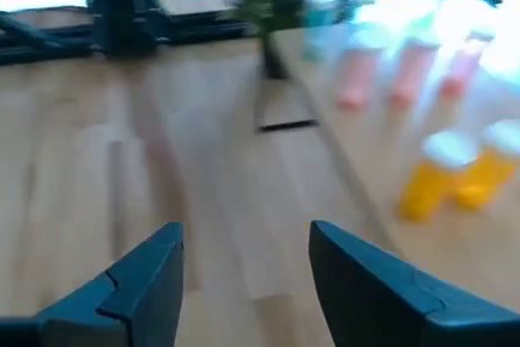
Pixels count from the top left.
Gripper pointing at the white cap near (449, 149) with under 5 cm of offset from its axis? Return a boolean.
False
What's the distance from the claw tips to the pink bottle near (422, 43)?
Approx. 28.6 cm
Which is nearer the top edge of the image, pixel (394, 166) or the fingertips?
Pixel (394, 166)
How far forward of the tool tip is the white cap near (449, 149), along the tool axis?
Approx. 11.6 cm
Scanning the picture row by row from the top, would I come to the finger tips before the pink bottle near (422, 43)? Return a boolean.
False
